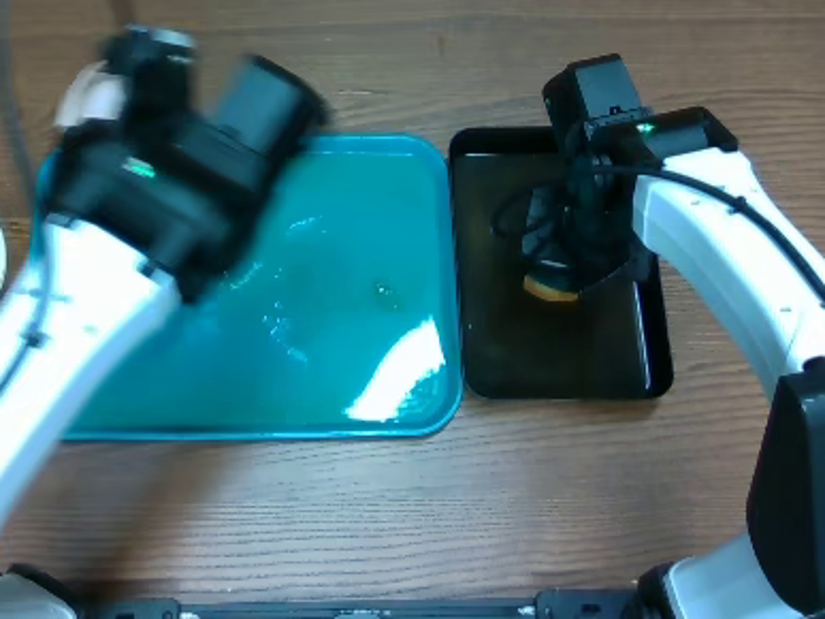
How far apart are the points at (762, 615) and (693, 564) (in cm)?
8.5
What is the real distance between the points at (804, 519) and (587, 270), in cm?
34.0
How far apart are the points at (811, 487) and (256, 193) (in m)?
0.30
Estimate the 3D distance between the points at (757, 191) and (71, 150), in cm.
40.0
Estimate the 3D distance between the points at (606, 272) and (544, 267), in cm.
4.7
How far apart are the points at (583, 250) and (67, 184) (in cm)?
39.4
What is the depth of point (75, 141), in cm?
58.8
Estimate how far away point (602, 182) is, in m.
0.61
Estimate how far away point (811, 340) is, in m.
0.46
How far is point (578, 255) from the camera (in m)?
0.76
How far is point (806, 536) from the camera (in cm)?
44.6
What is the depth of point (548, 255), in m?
0.78
